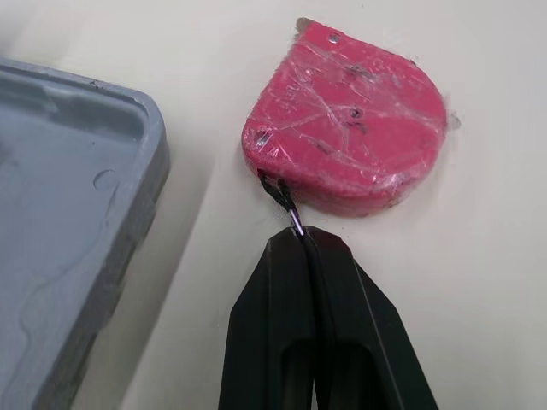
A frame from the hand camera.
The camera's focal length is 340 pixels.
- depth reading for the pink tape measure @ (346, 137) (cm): 10
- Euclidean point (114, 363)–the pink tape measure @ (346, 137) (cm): 9
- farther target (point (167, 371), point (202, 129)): point (202, 129)
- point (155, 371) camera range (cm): 9
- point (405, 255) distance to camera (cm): 10
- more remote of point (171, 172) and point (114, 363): point (171, 172)
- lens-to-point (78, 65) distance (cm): 13
